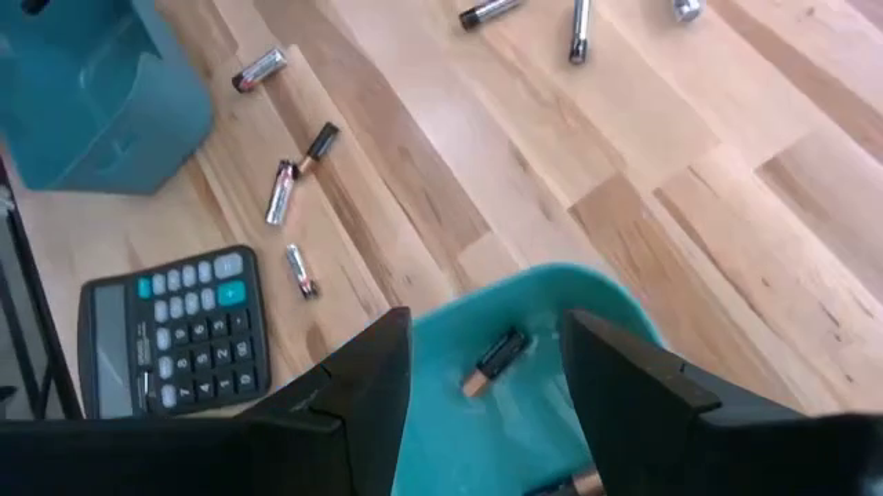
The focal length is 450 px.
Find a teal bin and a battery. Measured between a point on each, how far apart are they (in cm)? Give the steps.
Teal bin: at (80, 68), depth ≈ 44.4 cm
Battery: at (271, 62), depth ≈ 36.8 cm
Difference in the image plane ≈ 22.3 cm
Depth difference = 44.4 − 36.8 = 7.6 cm
Distance = √(difference in the image plane² + depth difference²) = √(22.3² + 7.6²) = 23.6 cm
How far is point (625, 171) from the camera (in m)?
0.27
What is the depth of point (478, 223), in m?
0.29
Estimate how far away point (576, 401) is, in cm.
9.6
